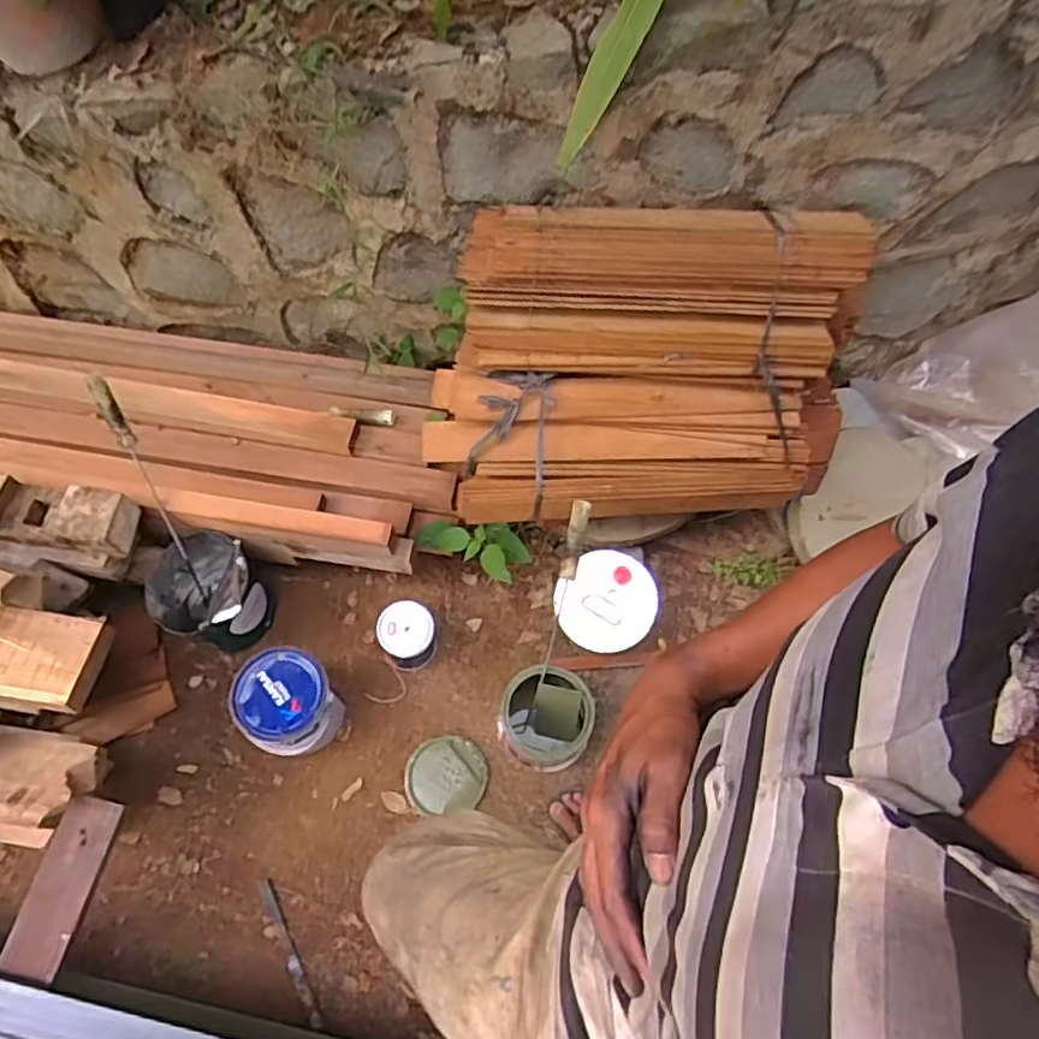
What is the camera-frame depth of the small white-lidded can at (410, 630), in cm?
143.2
